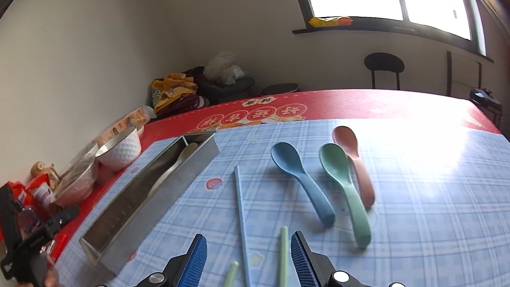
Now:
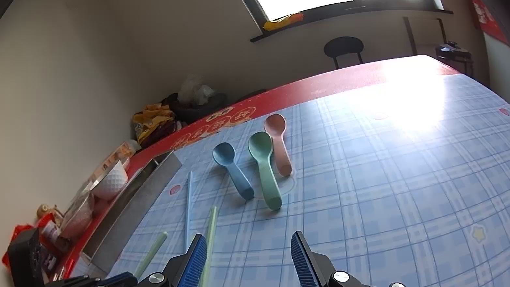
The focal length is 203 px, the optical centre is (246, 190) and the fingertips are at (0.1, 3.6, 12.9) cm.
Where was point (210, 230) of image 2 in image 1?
[283, 258]
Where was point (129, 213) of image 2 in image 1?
[152, 203]
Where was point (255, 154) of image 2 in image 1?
[330, 170]
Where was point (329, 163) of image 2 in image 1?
[408, 205]
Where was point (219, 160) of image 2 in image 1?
[282, 165]
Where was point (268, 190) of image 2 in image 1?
[360, 225]
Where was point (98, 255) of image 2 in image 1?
[109, 250]
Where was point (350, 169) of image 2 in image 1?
[427, 217]
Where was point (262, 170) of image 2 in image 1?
[351, 198]
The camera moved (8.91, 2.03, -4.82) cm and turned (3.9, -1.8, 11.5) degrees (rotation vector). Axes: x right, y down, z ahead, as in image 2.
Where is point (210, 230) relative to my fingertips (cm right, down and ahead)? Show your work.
Match in image 1: (283, 258)
Lens distortion: small
Corrected for the turn = (283, 258) rotated by (-3.9, 1.8, -11.5) degrees = (305, 264)
Disparity in x = 305 − 210 = 95 px
Pixels from centre = 305 − 246 = 59 px
Depth = (focal length × move right − pixels from centre × move ahead) ÷ disparity = (203 × 8.91 − 59 × (-4.82)) ÷ 95 = (1808.73 − (-284.38)) ÷ 95 = 2093.11 ÷ 95 = 22.0 cm
Right of the camera ≈ -4.1 cm
Down from the camera ≈ 4.4 cm
Offset = (right, down, depth) − fingertips = (-4.1, 4.4, 22.0) − (0.1, 3.6, 12.9) = (-4.2, 0.8, 9.1) cm
Between the fingers? no
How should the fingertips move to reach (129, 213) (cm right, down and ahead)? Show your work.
Match in image 1: (152, 203)
Lens distortion: too large to triangulate
Estimated depth ≈ 30.0 cm
Right of the camera ≈ -19.9 cm
Down from the camera ≈ 3.8 cm
Offset = (right, down, depth) − fingertips = (-19.9, 3.8, 30.0) − (0.1, 3.6, 12.9) = (-20.0, 0.2, 17.1) cm
Between the fingers? no
